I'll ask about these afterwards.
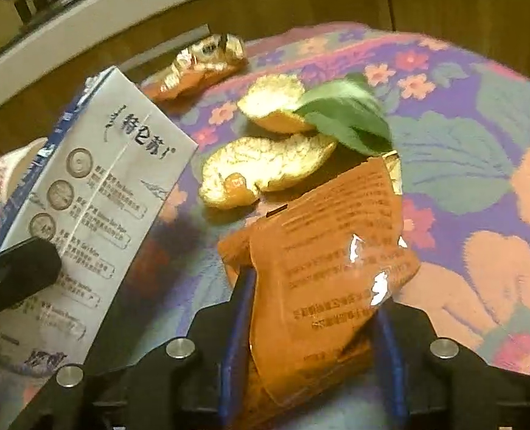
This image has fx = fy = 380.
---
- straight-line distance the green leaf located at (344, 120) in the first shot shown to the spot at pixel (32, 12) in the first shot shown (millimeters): 751
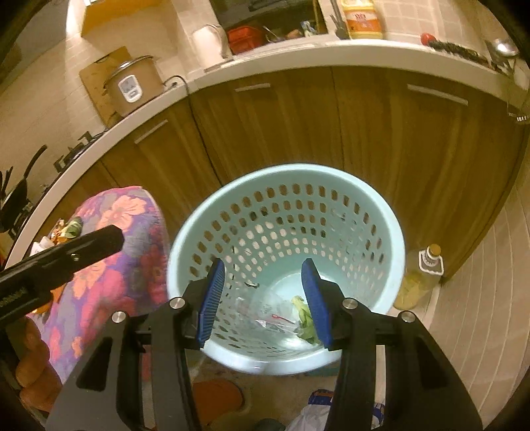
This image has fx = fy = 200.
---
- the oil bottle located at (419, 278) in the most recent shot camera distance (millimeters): 517
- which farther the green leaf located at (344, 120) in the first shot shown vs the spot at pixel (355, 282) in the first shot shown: green leaf located at (344, 120) in the first shot shown
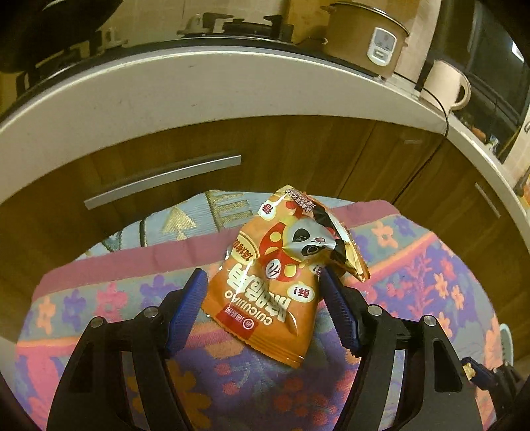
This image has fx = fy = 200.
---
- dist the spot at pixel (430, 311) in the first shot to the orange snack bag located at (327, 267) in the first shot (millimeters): 63
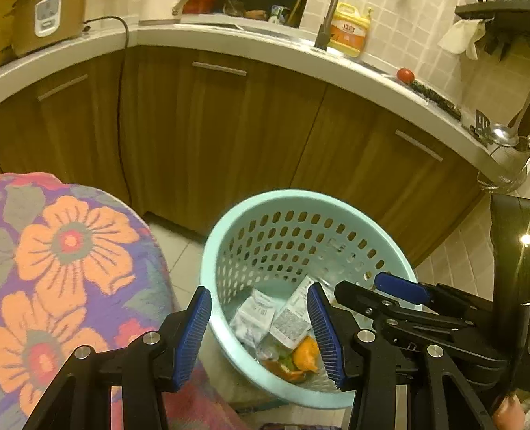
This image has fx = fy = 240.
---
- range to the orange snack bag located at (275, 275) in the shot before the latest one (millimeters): 112
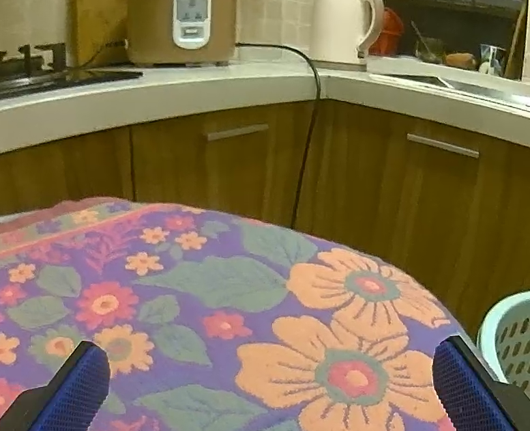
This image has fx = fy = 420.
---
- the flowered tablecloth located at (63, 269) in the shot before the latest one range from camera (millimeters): 126
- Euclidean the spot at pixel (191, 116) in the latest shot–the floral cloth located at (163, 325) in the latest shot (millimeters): 428
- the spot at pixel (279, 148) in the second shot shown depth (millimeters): 675
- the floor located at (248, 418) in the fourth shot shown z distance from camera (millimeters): 591
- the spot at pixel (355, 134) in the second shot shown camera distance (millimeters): 458
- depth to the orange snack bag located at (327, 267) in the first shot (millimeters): 108
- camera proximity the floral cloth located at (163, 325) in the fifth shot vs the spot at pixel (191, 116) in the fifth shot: floral cloth located at (163, 325) in the fifth shot
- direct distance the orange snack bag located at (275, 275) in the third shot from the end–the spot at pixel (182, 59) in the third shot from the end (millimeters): 140
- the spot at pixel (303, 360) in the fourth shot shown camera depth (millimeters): 346
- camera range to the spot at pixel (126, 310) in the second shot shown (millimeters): 160
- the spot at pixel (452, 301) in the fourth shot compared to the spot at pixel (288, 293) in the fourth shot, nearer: spot at pixel (452, 301) in the fourth shot
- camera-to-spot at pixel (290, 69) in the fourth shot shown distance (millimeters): 459
